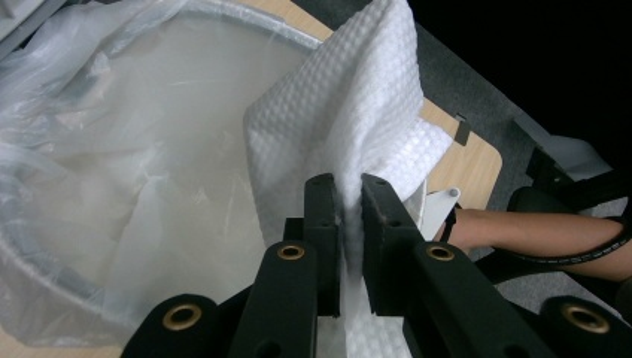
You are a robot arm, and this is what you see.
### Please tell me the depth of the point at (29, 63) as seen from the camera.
Close to 13.8 centimeters.

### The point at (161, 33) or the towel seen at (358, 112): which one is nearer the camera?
The towel seen at (358, 112), by the look of it.

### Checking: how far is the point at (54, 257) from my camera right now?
It's roughly 13.2 centimeters from the lens.

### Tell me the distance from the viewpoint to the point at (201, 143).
Its depth is about 27.1 centimeters.

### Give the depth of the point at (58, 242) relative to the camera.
13.9 centimeters, roughly.

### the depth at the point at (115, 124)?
Around 19.0 centimeters.

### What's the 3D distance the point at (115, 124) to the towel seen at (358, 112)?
~15.5 centimeters

